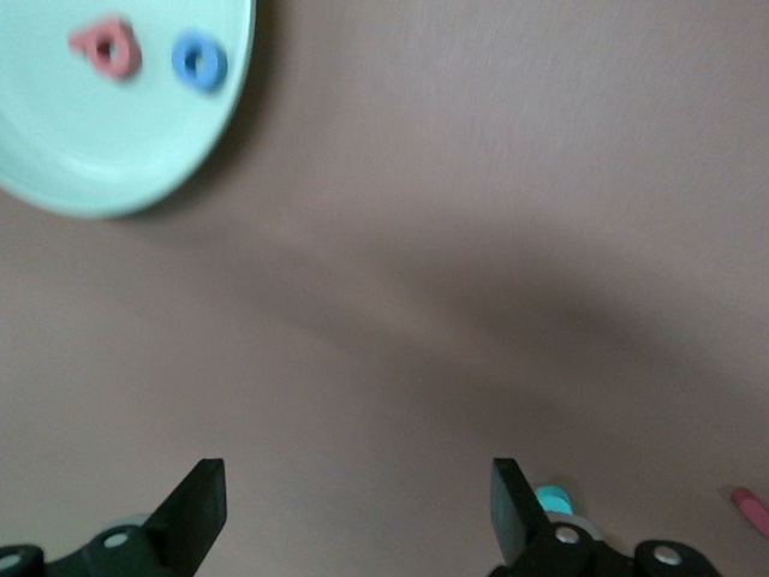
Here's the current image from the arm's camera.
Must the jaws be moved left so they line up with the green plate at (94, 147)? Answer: yes
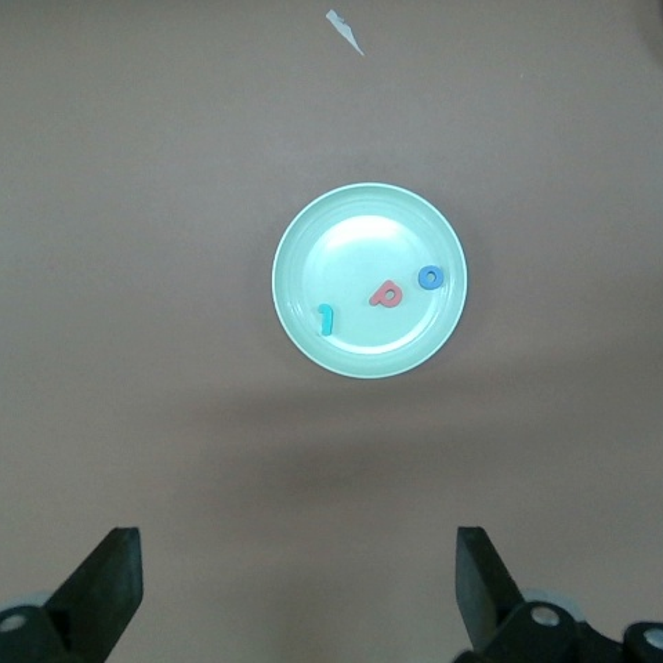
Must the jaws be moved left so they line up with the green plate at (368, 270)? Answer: no
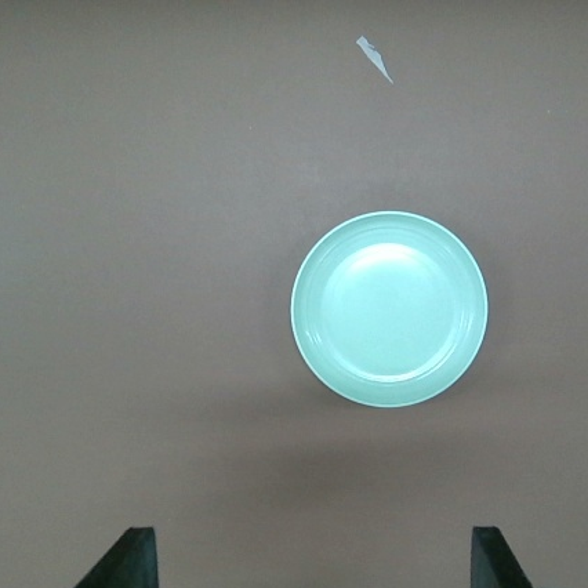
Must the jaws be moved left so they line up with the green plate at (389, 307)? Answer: no
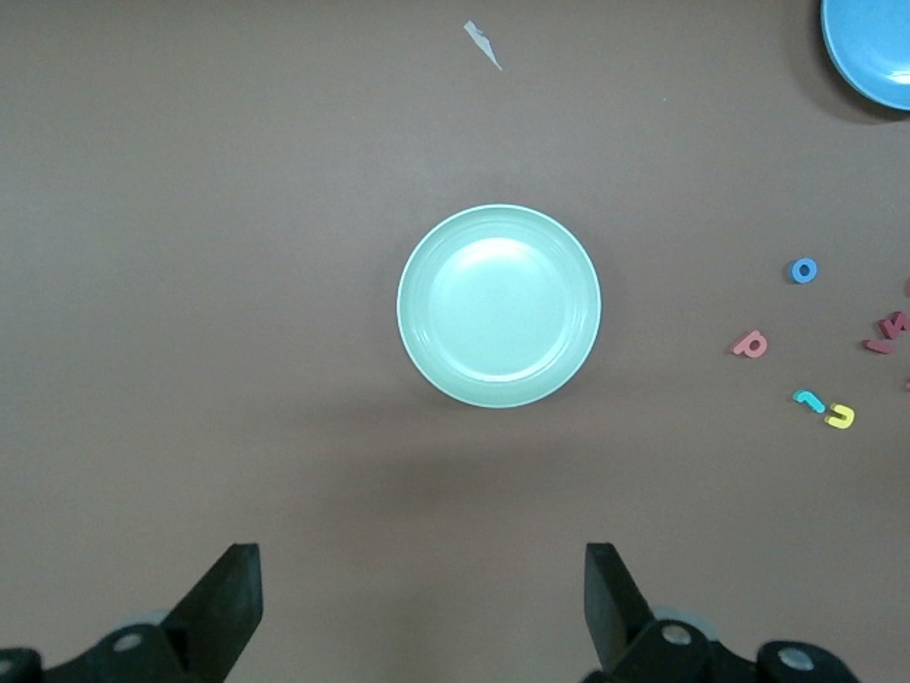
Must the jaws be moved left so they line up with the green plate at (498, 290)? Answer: no
